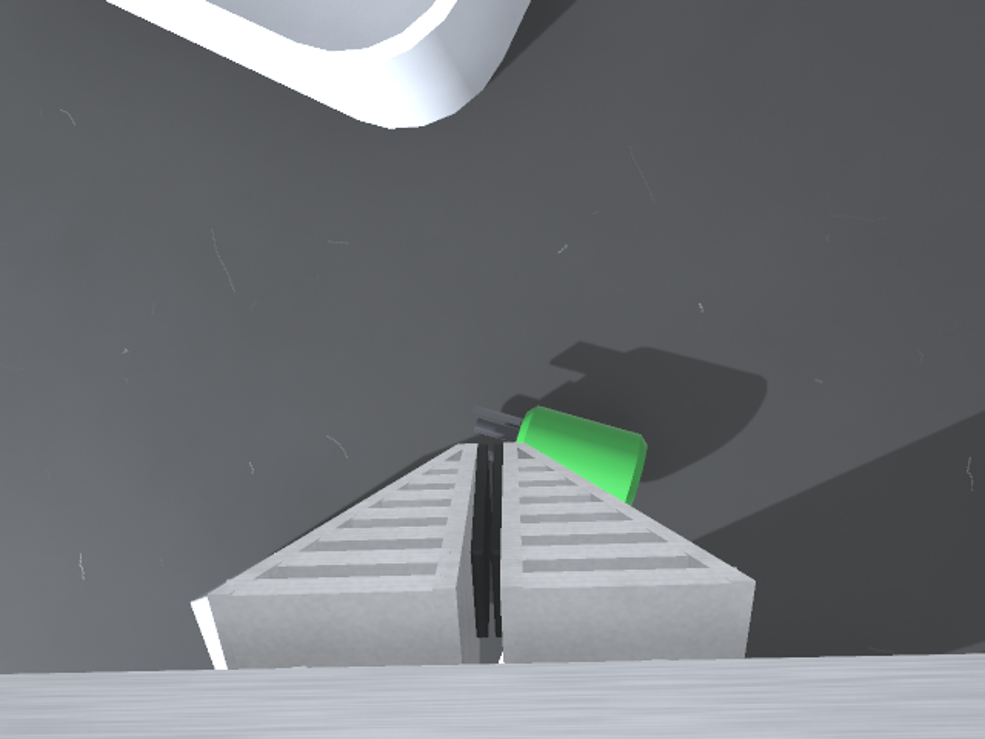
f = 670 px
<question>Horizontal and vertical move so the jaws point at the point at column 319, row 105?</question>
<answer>left by 2.5 in; up by 2.1 in</answer>
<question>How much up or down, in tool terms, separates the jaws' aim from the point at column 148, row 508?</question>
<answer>down by 3.3 in</answer>
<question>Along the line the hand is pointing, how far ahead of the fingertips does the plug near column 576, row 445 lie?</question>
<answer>2.8 in</answer>
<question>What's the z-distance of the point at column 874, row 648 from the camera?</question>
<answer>8.0 in</answer>
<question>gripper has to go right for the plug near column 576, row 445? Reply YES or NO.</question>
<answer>YES</answer>
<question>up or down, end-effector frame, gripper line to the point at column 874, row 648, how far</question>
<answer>down by 3.8 in</answer>
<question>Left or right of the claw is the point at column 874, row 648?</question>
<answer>right</answer>
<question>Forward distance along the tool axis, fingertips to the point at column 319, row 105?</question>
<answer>6.0 in</answer>
